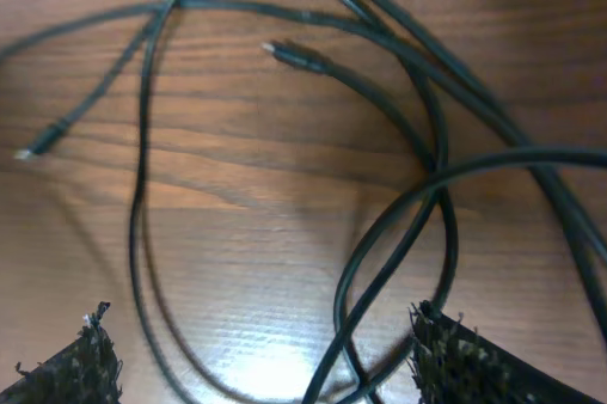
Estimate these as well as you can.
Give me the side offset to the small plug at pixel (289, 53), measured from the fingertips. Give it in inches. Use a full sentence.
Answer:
The lateral shift required before the jaws line up with the small plug at pixel (289, 53) is 0.7 inches to the right.
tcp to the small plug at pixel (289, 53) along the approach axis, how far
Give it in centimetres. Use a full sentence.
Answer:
In the gripper's forward direction, the gap from the tips to the small plug at pixel (289, 53) measures 13.4 centimetres.
